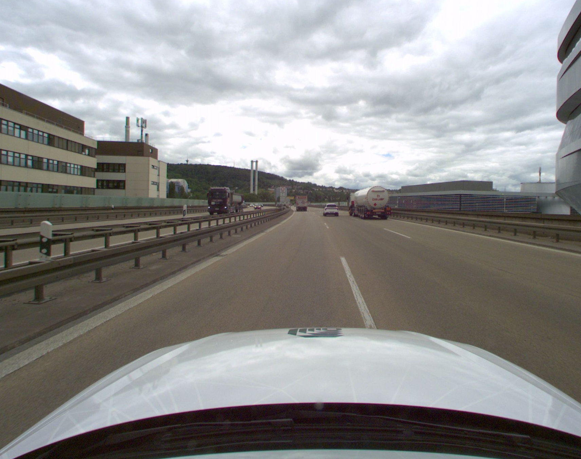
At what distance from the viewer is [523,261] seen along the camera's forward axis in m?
8.37

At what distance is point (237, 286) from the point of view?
6466mm

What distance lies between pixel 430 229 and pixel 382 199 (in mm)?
12192

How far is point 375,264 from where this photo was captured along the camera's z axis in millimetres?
8360

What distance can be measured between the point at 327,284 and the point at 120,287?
374 centimetres

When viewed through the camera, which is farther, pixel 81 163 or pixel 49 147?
pixel 81 163

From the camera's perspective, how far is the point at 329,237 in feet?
50.5

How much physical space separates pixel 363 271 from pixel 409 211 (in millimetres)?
29308

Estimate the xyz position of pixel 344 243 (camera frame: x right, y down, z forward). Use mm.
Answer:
(2128, 533, 12716)

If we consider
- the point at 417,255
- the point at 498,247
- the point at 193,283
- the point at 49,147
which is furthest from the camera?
the point at 49,147

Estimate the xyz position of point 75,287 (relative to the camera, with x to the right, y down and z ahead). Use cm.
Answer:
(-376, 98, 616)

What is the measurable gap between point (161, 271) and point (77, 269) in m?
2.19

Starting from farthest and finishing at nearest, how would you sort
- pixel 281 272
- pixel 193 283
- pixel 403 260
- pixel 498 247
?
pixel 498 247 > pixel 403 260 > pixel 281 272 > pixel 193 283

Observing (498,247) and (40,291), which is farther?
(498,247)

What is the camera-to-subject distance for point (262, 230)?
64.5 ft

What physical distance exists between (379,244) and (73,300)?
9924mm

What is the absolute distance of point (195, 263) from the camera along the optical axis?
897 centimetres

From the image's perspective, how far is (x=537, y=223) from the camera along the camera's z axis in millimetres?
14444

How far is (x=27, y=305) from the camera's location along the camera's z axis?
5.02 metres

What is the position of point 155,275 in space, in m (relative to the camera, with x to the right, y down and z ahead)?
(-2.75, 0.92, 7.09)

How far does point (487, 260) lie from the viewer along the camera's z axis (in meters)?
8.67

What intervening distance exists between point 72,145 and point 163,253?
6799cm

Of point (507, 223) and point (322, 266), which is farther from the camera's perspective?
point (507, 223)
